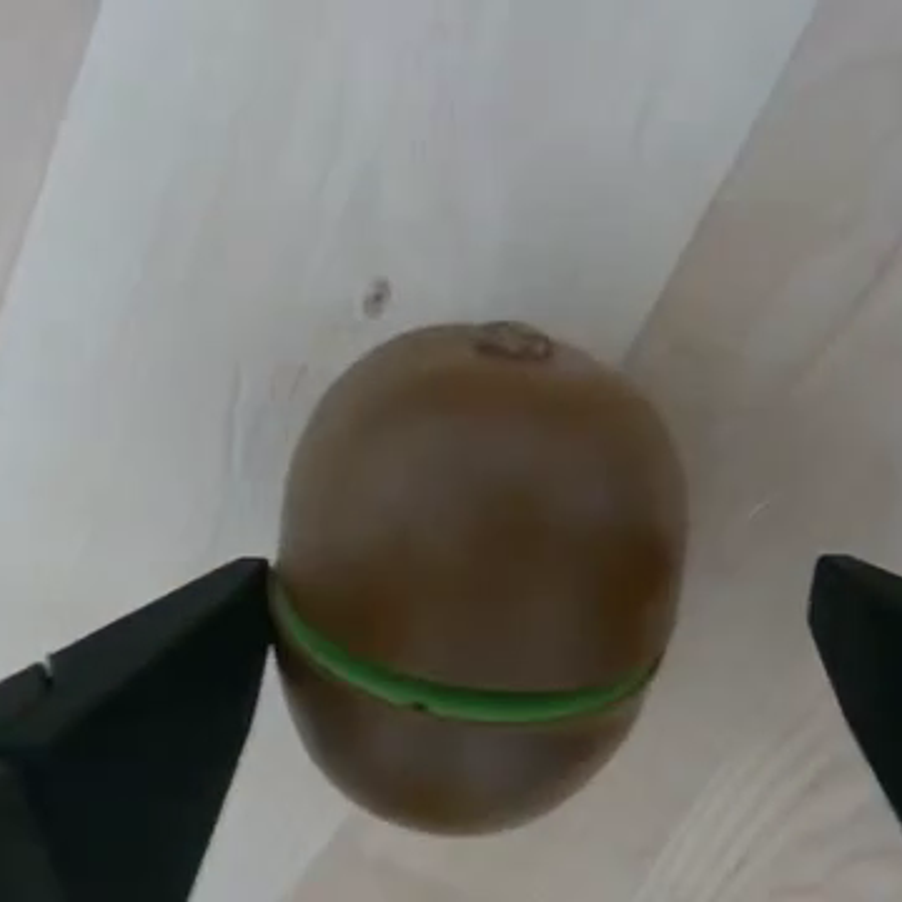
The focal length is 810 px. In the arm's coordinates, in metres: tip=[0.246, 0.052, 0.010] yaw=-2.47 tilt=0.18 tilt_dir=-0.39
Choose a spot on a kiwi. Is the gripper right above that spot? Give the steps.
Kiwi: pixel (482, 570)
Going straight down, the gripper lands at: (549, 600)
Gap right in the picture ~ -0.008 m
Gap up in the picture ~ 0.011 m
Picture right, in the arm's axes = (cos(yaw), sin(yaw)) = (cos(-2.47), sin(-2.47)) = (-0.783, -0.622)
Picture up, in the arm's axes = (-sin(yaw), cos(yaw)) = (0.622, -0.783)
Move = gap right * picture right + gap up * picture up = -0.008 * (-0.783, -0.622) + 0.011 * (0.622, -0.783) = (0.013, -0.004) m
New position = tip + move = (0.246, 0.052) + (0.013, -0.004) = (0.259, 0.048) m
Length of the move = sqrt(0.013**2 + (-0.004)**2) = 0.014 m
Lined up (within 0.02 m)? 0.014 < 0.02, so yes
